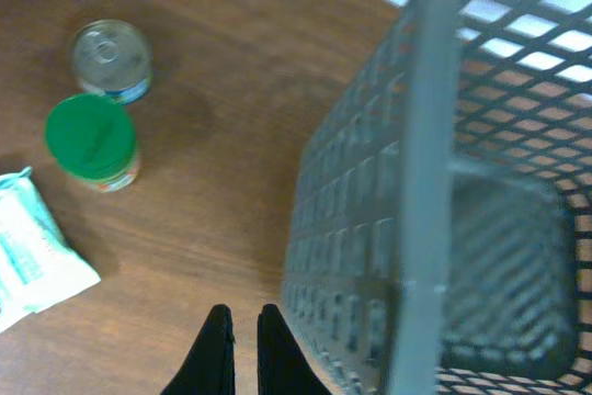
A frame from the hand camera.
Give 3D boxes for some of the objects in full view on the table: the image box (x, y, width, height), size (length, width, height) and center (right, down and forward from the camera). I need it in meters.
1. green lid jar: [45, 94, 95, 98], [0.070, 0.062, 0.085], [-0.174, -0.040, 0.304] m

